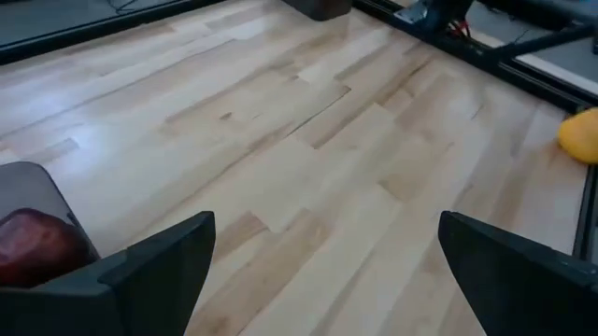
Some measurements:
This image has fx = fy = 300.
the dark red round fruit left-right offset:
202mm to the left
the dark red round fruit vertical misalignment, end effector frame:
75mm down
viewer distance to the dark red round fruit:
223mm
